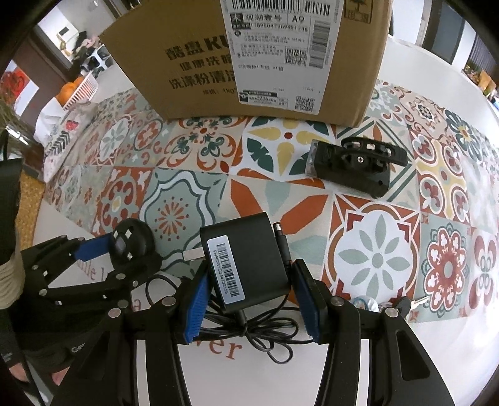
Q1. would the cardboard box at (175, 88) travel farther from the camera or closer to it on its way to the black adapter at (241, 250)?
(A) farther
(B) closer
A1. B

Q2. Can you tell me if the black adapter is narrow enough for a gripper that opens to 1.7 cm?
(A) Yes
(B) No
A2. B

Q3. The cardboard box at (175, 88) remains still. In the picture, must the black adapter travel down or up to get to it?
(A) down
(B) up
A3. B

